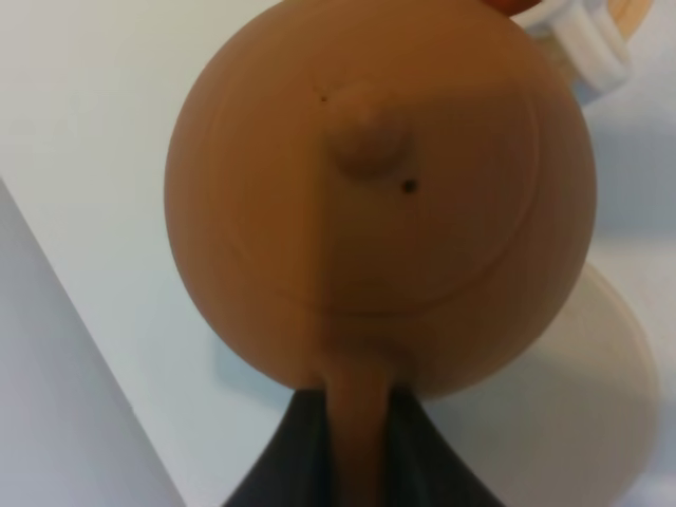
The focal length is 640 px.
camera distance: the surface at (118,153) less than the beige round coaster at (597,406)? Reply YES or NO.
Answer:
NO
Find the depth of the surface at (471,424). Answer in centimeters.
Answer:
21.1 cm
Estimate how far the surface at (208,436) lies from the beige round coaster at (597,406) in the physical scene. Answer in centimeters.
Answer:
18.5 cm
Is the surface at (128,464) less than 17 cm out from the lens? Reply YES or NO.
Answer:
NO
